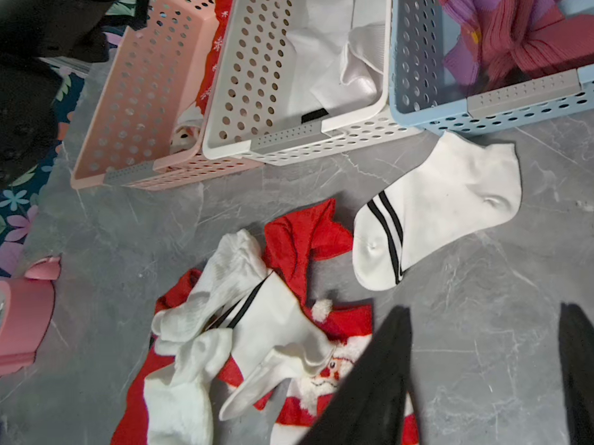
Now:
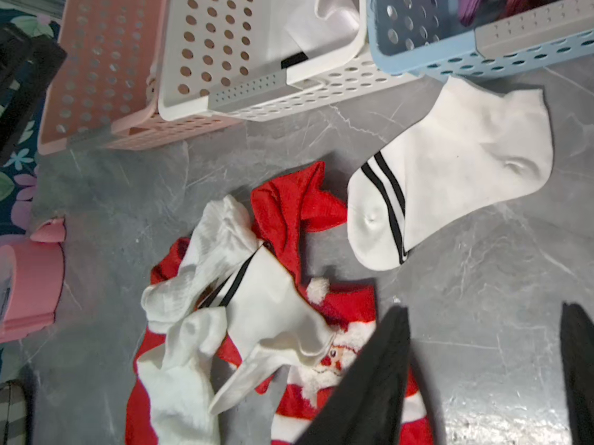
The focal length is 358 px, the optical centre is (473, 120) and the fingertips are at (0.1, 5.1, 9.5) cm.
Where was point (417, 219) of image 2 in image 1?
[412, 246]
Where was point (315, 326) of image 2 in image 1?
[318, 341]
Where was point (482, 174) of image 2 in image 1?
[466, 208]
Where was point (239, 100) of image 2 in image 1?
[278, 143]
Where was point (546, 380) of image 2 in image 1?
[513, 375]
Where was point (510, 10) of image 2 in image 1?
[491, 86]
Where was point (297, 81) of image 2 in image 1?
[328, 130]
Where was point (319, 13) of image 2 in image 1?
[343, 79]
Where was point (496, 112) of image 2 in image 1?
[479, 160]
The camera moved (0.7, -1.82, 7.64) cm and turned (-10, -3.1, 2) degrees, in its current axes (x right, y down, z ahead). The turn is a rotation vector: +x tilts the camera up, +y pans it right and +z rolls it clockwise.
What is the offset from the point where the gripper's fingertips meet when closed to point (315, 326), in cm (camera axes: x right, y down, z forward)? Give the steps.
Same point in image 1: (318, 341)
Lens distortion: small
Corrected for the turn = (318, 341) rotated by (10, 3.1, -2) degrees = (358, 263)
Disparity in y = 263 − 326 = -63 px
Pixels from centre = 263 − 120 = 143 px
Depth = (focal length × move down − pixels from centre × move ahead) ÷ disparity = (358 × (-1.82) − 143 × 7.64) ÷ (-63) = (-651.56 − 1092.52) ÷ (-63) = -1744.08 ÷ (-63) = 27.7 cm
Right of the camera ≈ -12.3 cm
Down from the camera ≈ 15.0 cm
From the fingertips = (right, down, depth) − fingertips = (-12.3, 15.0, 27.7) − (0.1, 5.1, 9.5) = (-12.4, 9.9, 18.2) cm
Between the fingers? no
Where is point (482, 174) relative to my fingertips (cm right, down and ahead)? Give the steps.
Same point in image 1: (466, 208)
Lens distortion: small, but non-square pixels can throw off triangulation
Depth ≈ 24.9 cm
Right of the camera ≈ 0.6 cm
Down from the camera ≈ 3.5 cm
From the fingertips = (right, down, depth) − fingertips = (0.6, 3.5, 24.9) − (0.1, 5.1, 9.5) = (0.5, -1.6, 15.4) cm
Between the fingers? no
